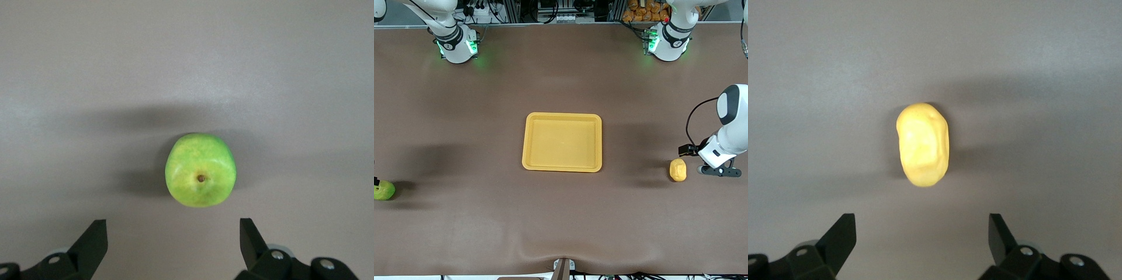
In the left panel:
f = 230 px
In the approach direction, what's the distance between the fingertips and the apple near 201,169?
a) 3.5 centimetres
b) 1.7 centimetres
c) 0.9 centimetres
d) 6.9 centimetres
d
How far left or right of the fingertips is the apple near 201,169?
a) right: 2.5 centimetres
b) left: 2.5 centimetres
a
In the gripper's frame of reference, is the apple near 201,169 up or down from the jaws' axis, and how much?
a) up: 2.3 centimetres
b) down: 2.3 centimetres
a
